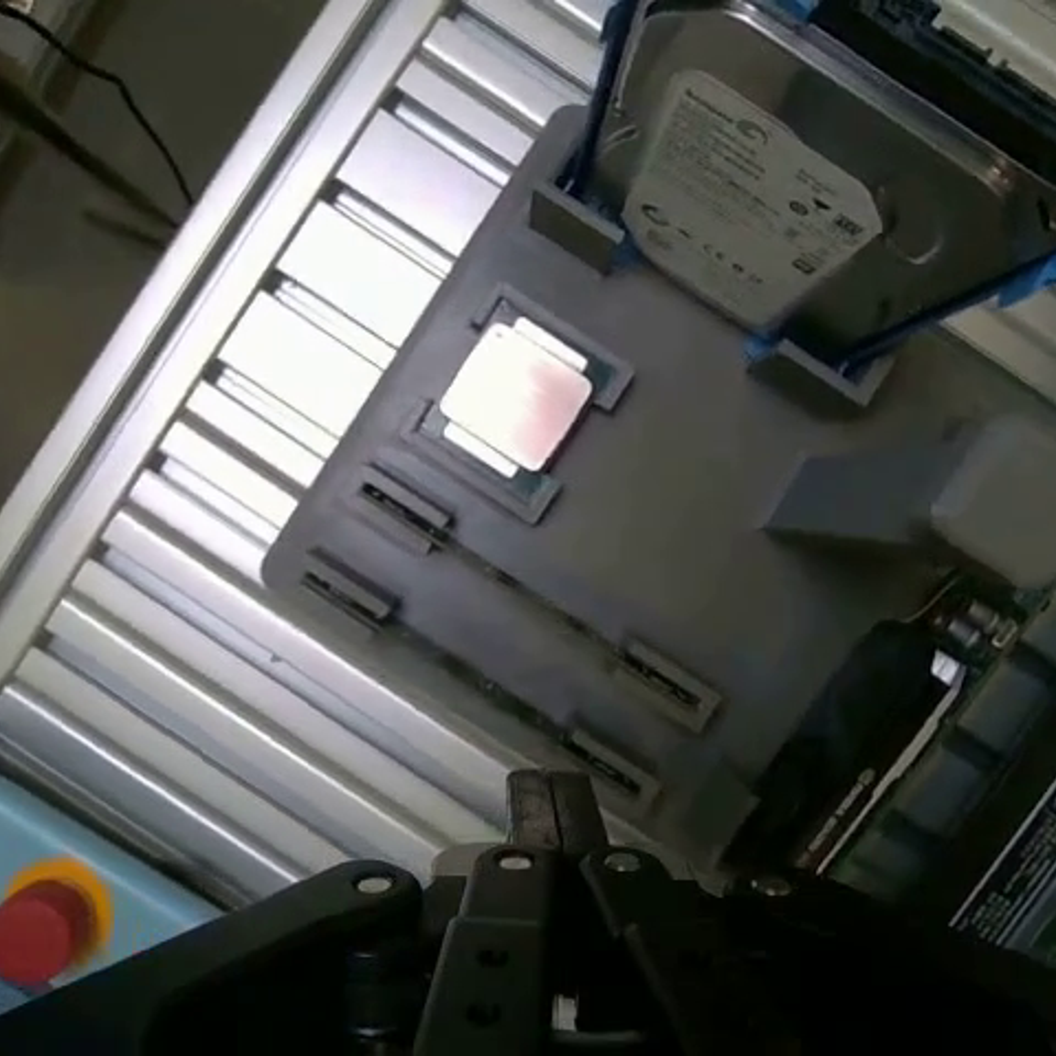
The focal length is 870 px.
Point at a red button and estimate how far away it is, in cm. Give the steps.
Location: (40, 933)
Edge pixels: (14, 896), (63, 969)
Span in the image = sqrt((63 - 14)^2 + (969 - 896)^2) = 88 px
Physical span ≈ 2.7 cm
Depth = focal length * physical span / span in the image = 870 * 2.7 / 88 = 26.7 cm
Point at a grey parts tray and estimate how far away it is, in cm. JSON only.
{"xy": [584, 566], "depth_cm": 31.1}
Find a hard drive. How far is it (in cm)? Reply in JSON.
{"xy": [839, 177], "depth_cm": 19.1}
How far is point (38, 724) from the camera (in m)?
0.329
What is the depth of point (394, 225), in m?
0.319
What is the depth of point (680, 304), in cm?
30.8
